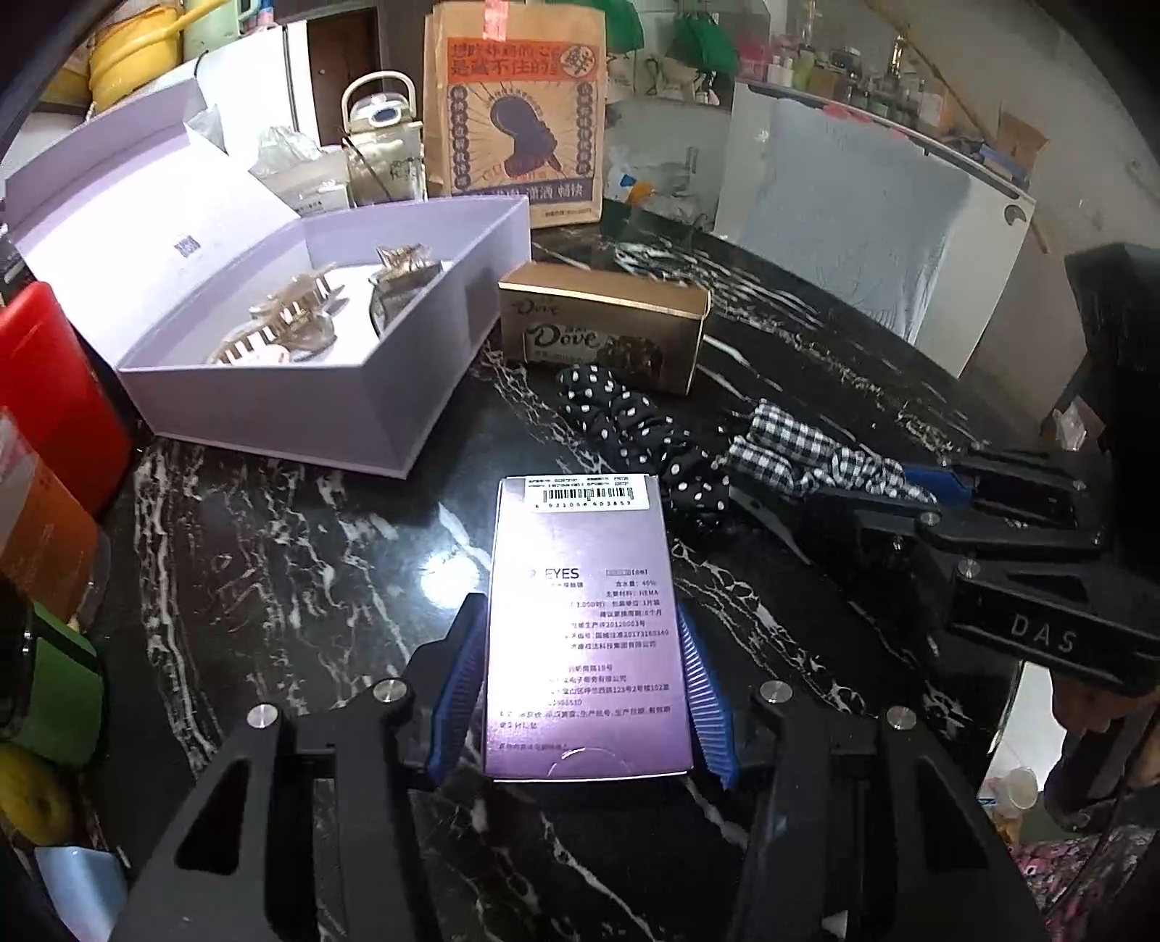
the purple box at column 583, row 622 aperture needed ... 48 millimeters.
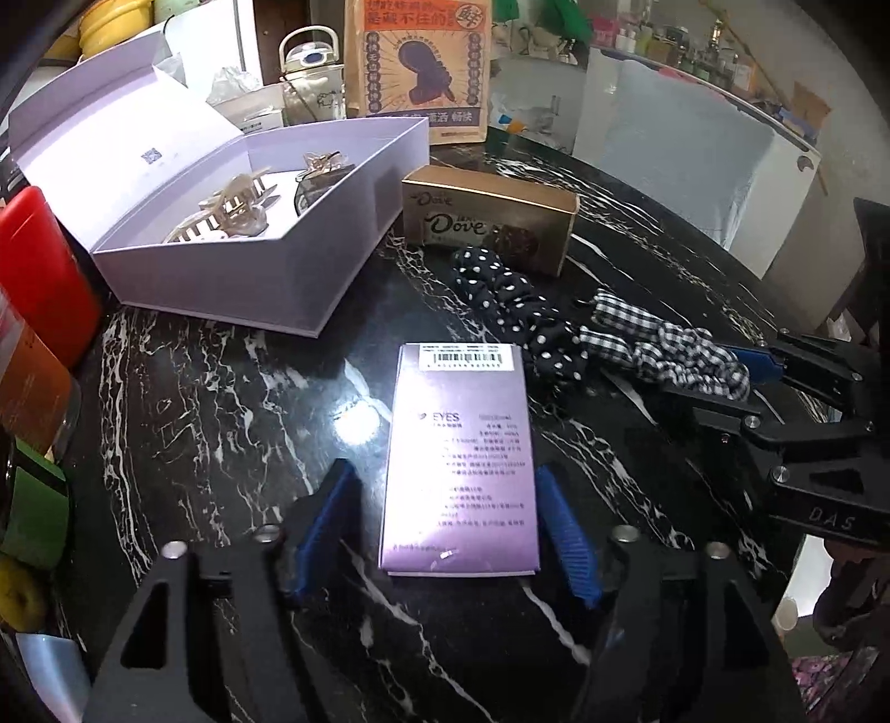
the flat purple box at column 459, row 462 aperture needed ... 49 millimeters.
